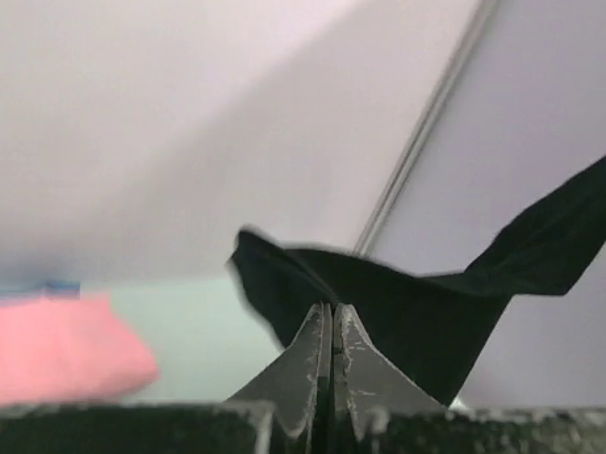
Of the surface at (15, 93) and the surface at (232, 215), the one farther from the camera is the surface at (232, 215).
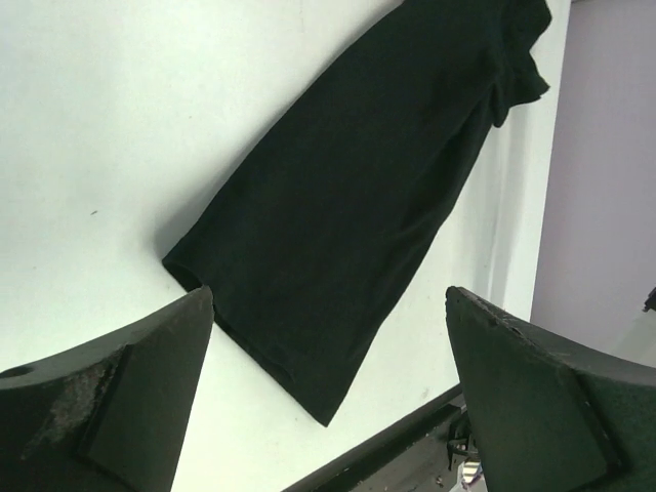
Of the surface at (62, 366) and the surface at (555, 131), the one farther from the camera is the surface at (555, 131).
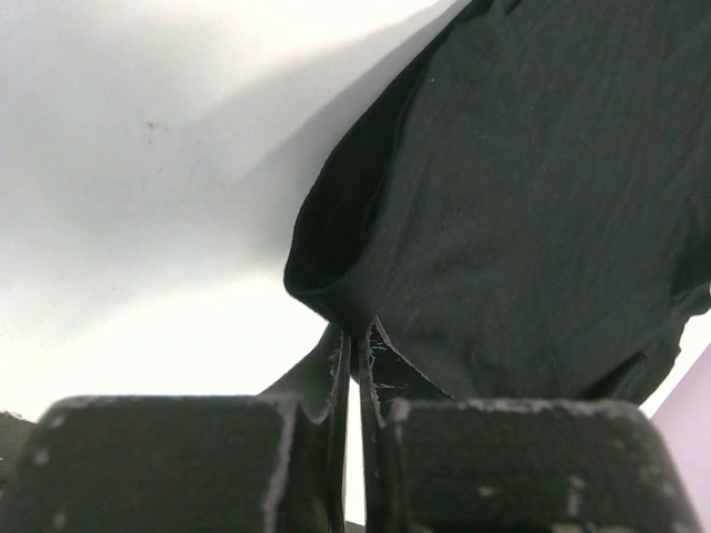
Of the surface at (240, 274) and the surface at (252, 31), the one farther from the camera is the surface at (240, 274).
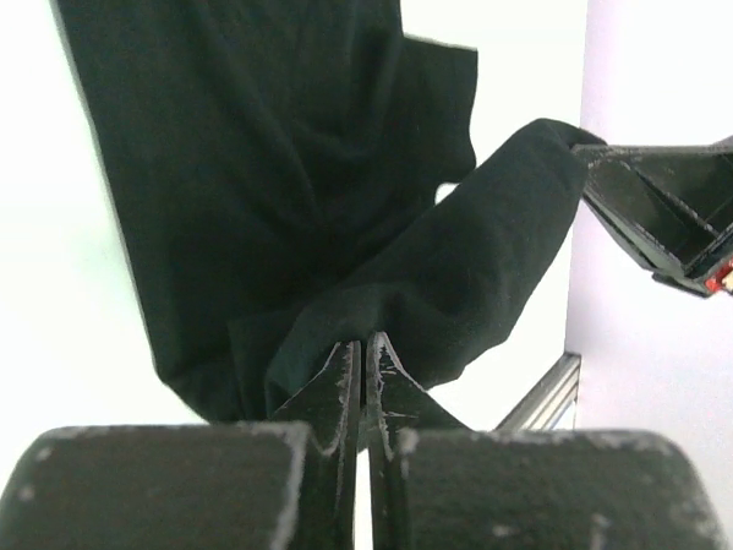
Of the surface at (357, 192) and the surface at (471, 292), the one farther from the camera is the surface at (357, 192).
